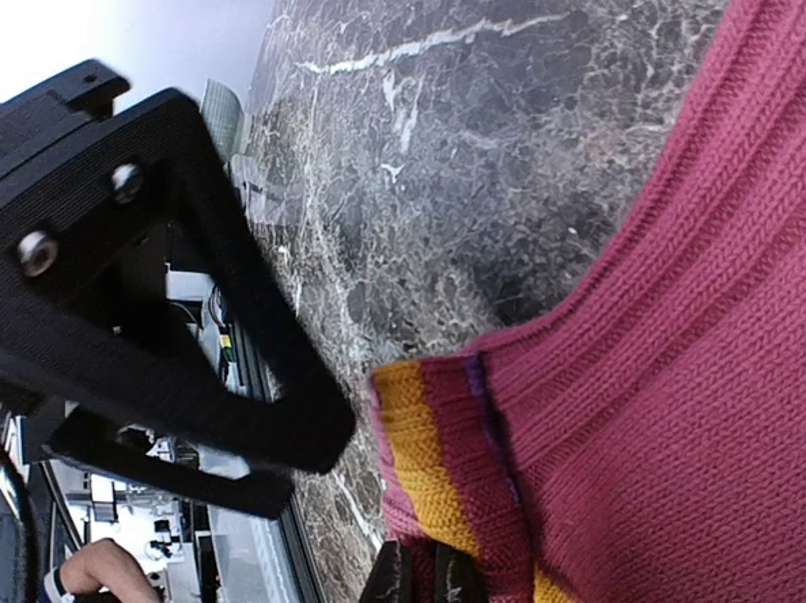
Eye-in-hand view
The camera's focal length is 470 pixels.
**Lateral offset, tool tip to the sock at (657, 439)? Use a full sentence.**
The left/right gap between the gripper fingers and the sock at (657, 439) measures 1.4 in right.

